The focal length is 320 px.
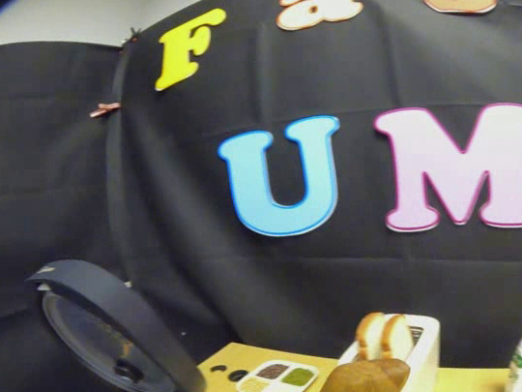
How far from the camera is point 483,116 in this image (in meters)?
0.53

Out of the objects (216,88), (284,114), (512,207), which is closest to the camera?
(512,207)

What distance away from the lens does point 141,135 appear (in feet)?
3.13

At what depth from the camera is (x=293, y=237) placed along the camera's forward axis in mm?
740

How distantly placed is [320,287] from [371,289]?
12.5 centimetres

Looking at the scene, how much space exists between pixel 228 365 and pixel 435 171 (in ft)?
2.35

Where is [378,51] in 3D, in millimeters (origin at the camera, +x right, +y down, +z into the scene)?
(249, -415, 650)

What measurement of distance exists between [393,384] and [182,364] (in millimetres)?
269

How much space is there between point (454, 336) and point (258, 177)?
0.64m

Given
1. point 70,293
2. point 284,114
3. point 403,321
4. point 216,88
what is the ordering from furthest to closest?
point 216,88 → point 284,114 → point 403,321 → point 70,293

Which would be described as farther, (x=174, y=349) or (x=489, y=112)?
(x=489, y=112)

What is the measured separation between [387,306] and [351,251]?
0.559 ft

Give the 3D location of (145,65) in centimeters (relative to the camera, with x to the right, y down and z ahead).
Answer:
(-44.4, -55.5, 99.0)

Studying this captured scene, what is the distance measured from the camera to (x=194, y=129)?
0.89 meters

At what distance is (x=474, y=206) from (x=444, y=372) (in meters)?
0.41

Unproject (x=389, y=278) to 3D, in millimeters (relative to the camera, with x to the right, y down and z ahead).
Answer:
(284, 202, 625)

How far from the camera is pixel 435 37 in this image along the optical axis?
58.4cm

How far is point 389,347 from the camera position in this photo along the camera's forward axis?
0.35m

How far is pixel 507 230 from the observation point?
1.638 feet

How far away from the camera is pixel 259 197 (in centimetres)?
77.9

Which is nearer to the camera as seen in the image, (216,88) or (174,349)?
(174,349)

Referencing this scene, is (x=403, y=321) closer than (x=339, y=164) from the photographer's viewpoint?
Yes

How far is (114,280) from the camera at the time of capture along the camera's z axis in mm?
274
